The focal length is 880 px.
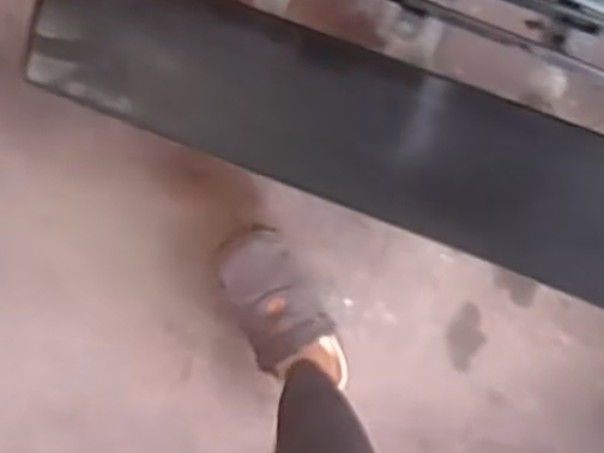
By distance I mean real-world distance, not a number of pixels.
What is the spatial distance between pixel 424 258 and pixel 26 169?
53.5cm

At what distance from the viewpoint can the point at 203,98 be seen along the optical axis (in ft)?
2.469

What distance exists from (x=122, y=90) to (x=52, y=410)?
0.646 meters

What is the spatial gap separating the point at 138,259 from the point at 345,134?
54.3 centimetres

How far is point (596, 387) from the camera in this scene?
43.82 inches

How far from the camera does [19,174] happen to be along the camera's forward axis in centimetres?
120.1

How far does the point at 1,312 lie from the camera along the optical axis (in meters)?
1.238

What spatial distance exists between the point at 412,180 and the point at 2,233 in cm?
69.1

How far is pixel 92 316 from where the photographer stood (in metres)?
1.231

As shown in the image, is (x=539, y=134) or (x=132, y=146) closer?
(x=539, y=134)

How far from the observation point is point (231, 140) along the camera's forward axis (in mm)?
761

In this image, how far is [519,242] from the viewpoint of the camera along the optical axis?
27.12 inches

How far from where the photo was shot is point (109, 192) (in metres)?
1.193

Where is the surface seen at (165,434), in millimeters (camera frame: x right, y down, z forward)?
(-180, 277, 1254)

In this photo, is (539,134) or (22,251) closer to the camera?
(539,134)

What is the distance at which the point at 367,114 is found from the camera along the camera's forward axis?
2.373 feet

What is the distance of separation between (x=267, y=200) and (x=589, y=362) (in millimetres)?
456

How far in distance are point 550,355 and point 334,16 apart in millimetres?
591

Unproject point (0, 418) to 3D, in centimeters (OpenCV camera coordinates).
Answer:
(-40.4, 25.6, 127.7)

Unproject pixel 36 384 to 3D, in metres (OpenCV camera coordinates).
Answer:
(-0.354, 0.209, 1.263)
